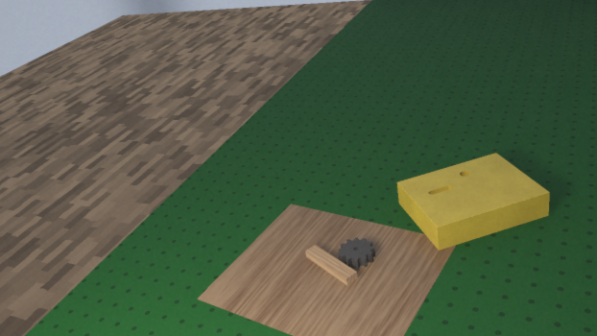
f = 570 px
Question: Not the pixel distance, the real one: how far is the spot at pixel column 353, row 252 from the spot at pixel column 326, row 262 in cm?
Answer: 4

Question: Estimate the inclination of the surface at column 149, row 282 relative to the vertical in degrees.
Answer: 90

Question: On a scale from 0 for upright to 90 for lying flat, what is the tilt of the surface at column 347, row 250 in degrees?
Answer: 89

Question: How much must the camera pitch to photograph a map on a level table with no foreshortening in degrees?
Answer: 60

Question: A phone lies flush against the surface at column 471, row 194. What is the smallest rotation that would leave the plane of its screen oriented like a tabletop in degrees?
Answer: 0

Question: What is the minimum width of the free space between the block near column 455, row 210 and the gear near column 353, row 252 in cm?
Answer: 8

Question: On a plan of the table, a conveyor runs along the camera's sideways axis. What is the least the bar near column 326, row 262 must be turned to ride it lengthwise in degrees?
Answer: 52

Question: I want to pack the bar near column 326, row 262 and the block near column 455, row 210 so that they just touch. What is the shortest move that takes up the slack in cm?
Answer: 13

